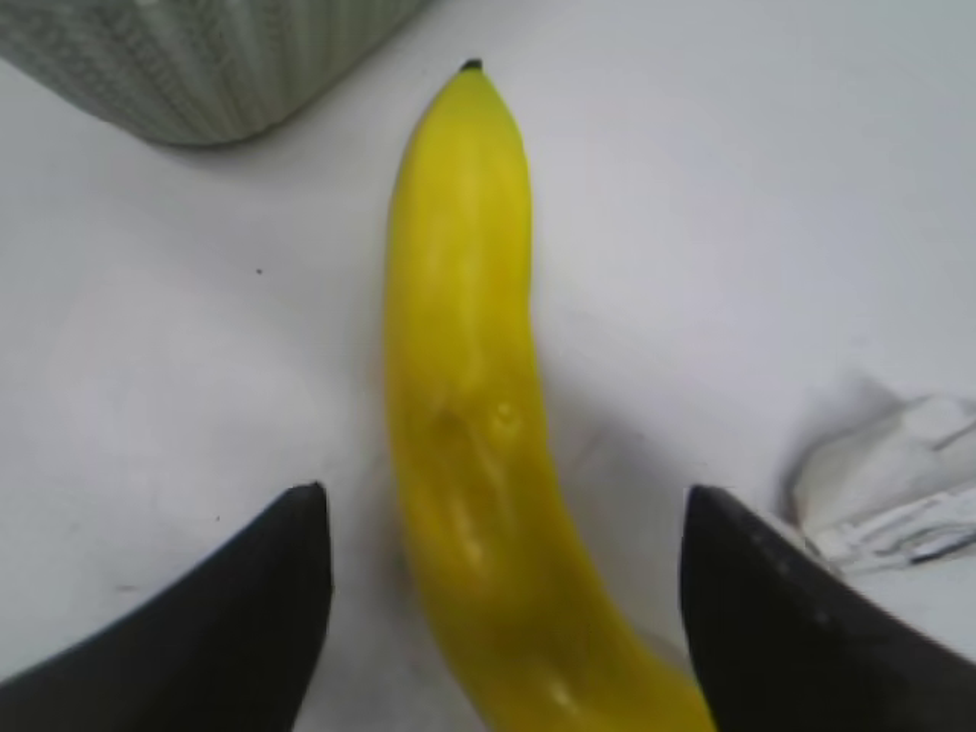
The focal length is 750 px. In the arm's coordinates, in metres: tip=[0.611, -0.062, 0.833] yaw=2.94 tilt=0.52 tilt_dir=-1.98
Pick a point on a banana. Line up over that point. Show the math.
Banana: at (459, 397)
Going straight down, the gripper lands at: (491, 543)
Offset right in the picture ≈ -0.007 m
Offset up in the picture ≈ 0.027 m
Picture right, in the arm's axes = (cos(yaw), sin(yaw)) = (cos(2.94), sin(2.94)) = (-0.980, 0.200)
Picture up, in the arm's axes = (-sin(yaw), cos(yaw)) = (-0.200, -0.980)
Move = offset right × picture right + offset up × picture up = -0.007 × (-0.980, 0.200) + 0.027 × (-0.200, -0.980) = (0.001, -0.028) m
Target = tip + move = (0.611, -0.062) + (0.001, -0.028) = (0.612, -0.090) m
Distance to move = √(0.001² + (-0.028)²) = 0.028 m
Lined up before the move (within 0.02 m)? 0.028 ≥ 0.02, so no
